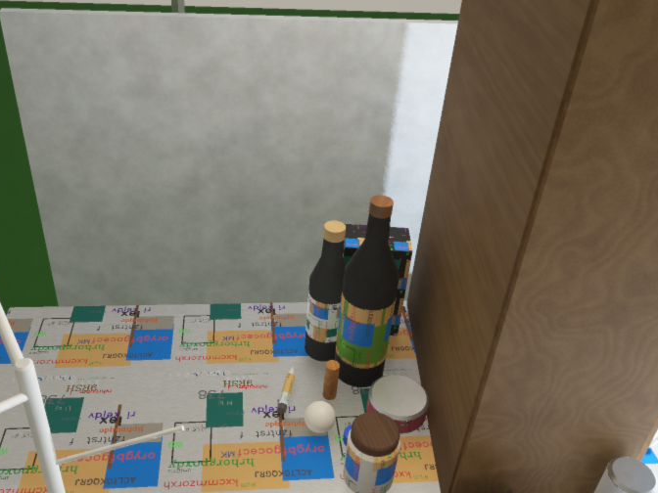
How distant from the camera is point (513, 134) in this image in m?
0.645

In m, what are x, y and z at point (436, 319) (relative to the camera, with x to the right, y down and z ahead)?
(0.149, 0.101, 0.934)

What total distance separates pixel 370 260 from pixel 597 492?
379 mm

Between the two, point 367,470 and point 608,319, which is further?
point 367,470

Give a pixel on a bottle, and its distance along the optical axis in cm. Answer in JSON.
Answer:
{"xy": [326, 295], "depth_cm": 96.3}

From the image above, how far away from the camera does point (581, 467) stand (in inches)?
30.92

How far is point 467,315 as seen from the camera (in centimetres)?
77.5

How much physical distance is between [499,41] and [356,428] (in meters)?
0.471

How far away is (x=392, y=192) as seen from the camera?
136.7 centimetres

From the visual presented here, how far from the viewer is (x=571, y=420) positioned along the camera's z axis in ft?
2.423

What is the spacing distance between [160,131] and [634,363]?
88.8cm

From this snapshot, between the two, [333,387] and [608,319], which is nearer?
[608,319]

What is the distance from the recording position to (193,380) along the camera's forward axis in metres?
0.984

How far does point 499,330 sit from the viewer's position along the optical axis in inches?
26.31

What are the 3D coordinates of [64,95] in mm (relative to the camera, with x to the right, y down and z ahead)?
(-468, -268, 1168)

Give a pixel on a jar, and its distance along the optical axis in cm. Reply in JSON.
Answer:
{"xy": [371, 453], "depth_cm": 79.5}

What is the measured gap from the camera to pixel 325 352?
1026mm

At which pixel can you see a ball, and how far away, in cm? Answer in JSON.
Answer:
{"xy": [319, 417], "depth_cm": 89.8}

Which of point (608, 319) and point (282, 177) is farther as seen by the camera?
point (282, 177)

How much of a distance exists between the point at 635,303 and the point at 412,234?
0.801 meters

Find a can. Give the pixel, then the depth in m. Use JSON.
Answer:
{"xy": [399, 401], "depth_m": 0.935}
